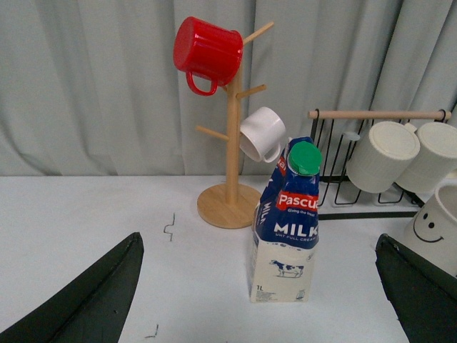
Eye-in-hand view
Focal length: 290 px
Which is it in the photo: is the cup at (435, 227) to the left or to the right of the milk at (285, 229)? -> right
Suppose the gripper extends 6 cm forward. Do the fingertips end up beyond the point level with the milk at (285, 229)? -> No
